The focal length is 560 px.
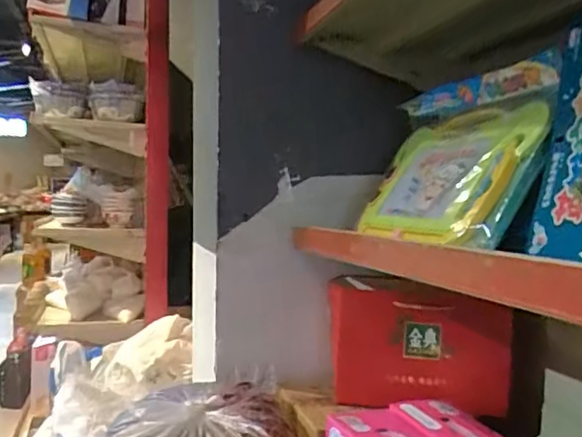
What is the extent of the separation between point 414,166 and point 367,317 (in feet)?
1.042

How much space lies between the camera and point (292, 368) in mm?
1147

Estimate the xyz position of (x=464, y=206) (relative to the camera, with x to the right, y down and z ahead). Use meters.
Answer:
(0.230, -0.016, 0.744)

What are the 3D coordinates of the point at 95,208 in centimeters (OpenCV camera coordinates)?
(-77.8, -4.1, 223.3)

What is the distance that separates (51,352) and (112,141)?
865 mm

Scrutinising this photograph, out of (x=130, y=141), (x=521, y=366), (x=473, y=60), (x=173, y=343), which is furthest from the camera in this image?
(x=130, y=141)

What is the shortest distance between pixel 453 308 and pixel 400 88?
1.624 feet

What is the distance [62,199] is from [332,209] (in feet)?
4.599

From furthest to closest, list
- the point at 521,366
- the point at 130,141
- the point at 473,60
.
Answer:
the point at 130,141, the point at 473,60, the point at 521,366

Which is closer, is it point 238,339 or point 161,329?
point 238,339

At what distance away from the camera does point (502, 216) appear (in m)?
0.708

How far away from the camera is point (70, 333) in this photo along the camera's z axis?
6.700ft

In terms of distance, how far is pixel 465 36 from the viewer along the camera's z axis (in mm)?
1063

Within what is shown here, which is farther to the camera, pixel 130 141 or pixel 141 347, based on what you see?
pixel 130 141

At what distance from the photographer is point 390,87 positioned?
120.9 centimetres

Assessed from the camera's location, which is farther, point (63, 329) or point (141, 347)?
point (63, 329)

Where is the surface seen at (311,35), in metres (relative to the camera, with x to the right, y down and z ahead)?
(0.040, -0.352, 1.082)

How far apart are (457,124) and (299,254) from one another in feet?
1.231

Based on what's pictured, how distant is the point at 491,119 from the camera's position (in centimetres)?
81.4

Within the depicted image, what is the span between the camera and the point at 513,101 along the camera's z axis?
0.788 meters

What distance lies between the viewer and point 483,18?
1.009 m

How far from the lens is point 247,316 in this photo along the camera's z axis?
1.146 metres

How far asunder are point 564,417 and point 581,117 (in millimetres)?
557
